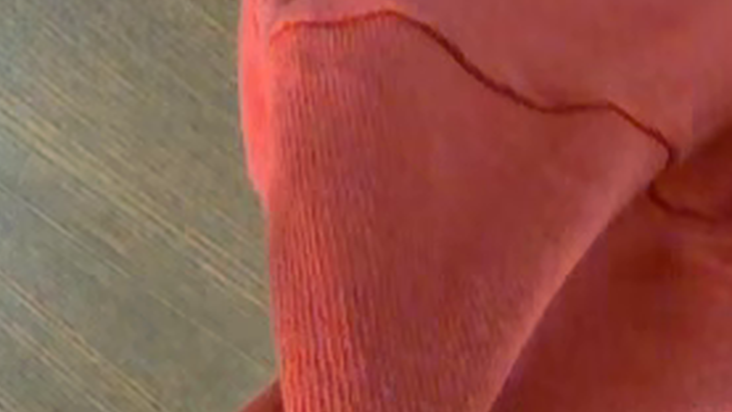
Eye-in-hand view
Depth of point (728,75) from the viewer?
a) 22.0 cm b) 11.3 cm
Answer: a
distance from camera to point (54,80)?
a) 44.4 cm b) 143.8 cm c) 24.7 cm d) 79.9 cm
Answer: c
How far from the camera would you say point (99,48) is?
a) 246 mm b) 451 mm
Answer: a
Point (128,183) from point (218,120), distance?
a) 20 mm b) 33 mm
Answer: b
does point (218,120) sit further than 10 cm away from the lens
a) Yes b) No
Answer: a
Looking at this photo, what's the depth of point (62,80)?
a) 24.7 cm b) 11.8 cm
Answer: a
